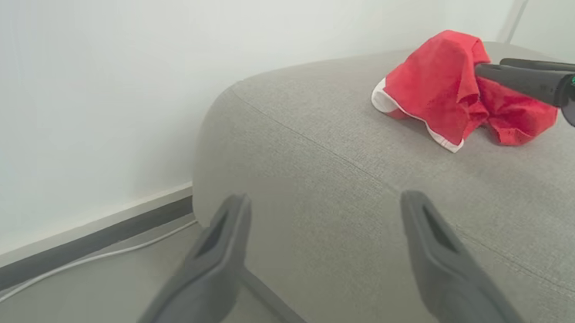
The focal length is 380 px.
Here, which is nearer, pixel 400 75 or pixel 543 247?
pixel 543 247

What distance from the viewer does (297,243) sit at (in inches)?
17.57

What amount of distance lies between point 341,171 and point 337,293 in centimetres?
13.8

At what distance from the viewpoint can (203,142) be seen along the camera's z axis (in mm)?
565

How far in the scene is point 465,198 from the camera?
1.132ft

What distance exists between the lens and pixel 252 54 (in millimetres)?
737

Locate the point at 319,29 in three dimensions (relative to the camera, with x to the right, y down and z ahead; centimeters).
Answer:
(7.1, -28.6, 82.2)

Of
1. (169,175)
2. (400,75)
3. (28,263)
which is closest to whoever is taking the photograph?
(400,75)

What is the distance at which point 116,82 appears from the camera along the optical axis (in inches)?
23.41

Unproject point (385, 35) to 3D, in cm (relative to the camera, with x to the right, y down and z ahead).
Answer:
(26.9, -34.4, 101.3)

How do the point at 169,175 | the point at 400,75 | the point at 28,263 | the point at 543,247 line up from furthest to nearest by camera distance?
the point at 169,175 → the point at 28,263 → the point at 400,75 → the point at 543,247

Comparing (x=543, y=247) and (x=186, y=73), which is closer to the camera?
(x=543, y=247)

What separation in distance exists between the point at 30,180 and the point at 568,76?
68.7 cm

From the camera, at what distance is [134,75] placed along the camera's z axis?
1.986 feet

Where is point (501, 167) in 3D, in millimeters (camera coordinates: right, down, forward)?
(229, 6, 378)

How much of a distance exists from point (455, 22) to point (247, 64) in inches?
35.63

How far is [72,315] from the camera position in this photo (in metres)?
0.580

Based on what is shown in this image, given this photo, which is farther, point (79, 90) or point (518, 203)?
point (79, 90)

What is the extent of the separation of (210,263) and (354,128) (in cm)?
37.4

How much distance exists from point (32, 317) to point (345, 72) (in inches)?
23.12

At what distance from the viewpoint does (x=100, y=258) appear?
0.681 m

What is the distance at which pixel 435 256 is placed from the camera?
8.3 cm

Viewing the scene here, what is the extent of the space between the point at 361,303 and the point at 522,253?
171mm
